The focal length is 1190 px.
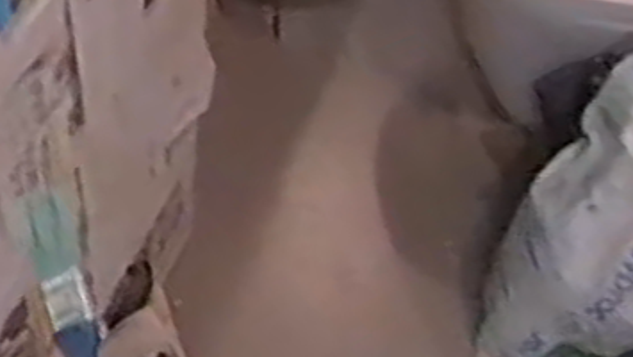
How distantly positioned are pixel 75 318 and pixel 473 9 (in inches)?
49.89

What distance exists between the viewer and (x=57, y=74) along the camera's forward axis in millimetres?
982

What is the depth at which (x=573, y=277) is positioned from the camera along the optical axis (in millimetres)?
1539

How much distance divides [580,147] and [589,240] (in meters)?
0.122

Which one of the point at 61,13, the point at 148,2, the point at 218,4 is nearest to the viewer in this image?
the point at 61,13

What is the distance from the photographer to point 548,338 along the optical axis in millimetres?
1645

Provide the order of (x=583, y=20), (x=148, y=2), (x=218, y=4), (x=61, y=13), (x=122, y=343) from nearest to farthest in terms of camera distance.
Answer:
(x=61, y=13) → (x=148, y=2) → (x=122, y=343) → (x=583, y=20) → (x=218, y=4)

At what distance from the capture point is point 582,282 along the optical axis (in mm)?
1539

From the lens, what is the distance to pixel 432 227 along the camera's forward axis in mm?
1810

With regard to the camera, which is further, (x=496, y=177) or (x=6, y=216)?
(x=496, y=177)

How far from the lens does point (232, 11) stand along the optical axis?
202.4 cm

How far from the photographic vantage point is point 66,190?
111.7cm

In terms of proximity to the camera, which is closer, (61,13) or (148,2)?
(61,13)

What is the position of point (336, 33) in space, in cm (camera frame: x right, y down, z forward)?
(3.3, -24.8, 202.8)

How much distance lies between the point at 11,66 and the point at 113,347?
28.27 inches

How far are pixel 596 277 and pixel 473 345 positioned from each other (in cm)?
29.6

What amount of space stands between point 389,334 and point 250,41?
57.7cm

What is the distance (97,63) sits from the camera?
41.21 inches

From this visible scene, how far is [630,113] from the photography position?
1425 millimetres

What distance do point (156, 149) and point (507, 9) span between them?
0.637m

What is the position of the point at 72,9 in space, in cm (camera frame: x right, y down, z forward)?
(-19.7, -13.6, 94.2)

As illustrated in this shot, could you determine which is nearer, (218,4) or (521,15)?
(521,15)

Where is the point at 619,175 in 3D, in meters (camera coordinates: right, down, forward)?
(0.372, -0.004, 1.500)
